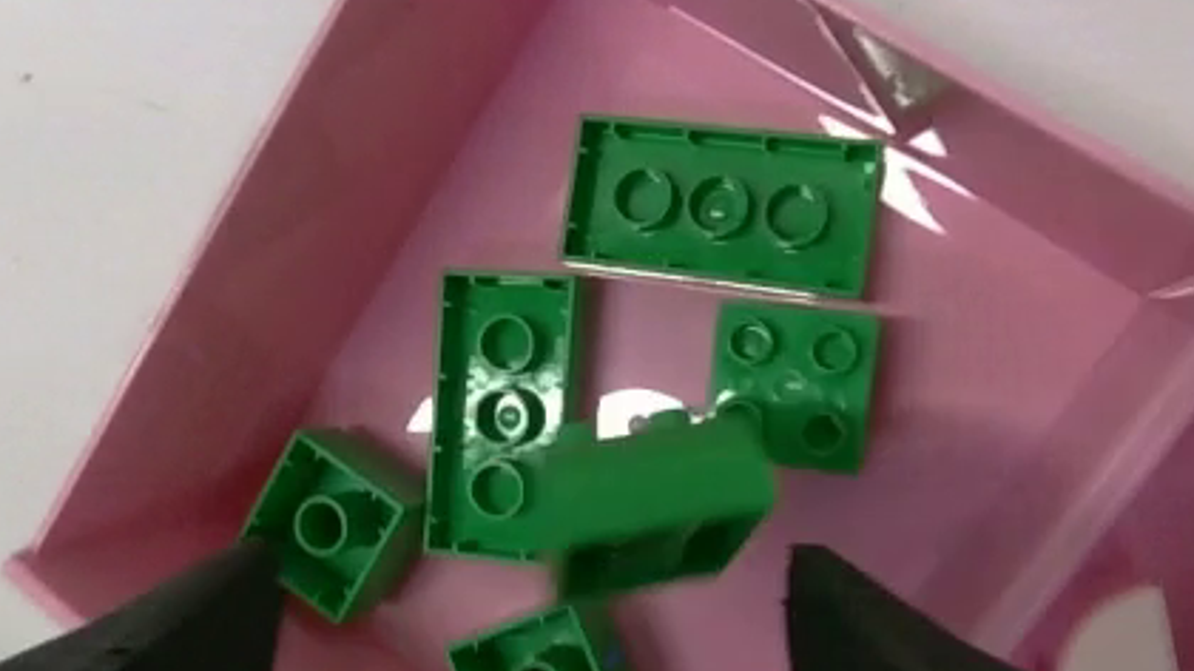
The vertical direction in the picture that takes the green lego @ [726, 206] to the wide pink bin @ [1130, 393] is down.
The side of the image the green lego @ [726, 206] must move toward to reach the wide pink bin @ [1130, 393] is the right.
